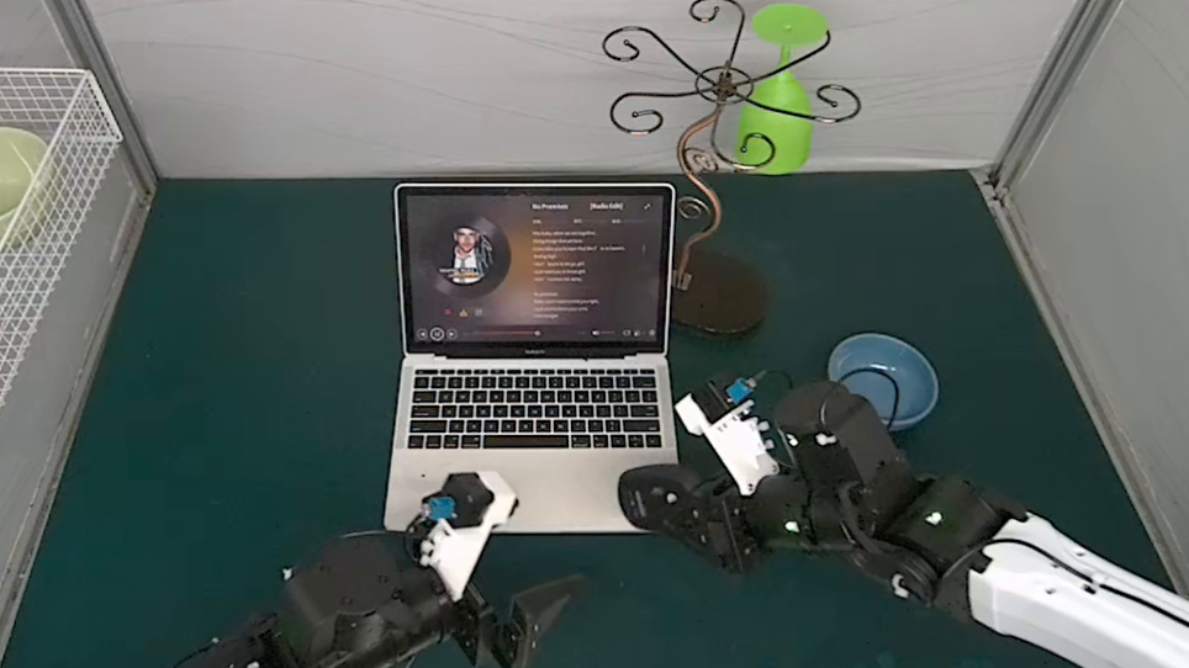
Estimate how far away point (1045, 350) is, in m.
1.07
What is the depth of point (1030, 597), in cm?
52.9
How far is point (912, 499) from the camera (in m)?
0.62
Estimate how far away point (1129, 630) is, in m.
0.50
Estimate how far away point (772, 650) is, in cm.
83.9
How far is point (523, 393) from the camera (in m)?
1.01
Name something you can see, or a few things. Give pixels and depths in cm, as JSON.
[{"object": "dark metal cup stand", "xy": [718, 296], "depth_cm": 110.6}, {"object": "green plastic goblet", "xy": [772, 125], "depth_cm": 98.0}]
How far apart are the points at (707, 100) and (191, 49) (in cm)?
63.7
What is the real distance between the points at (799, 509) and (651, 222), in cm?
39.6
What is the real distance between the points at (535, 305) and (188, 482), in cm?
41.3
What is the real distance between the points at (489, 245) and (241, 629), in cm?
48.0
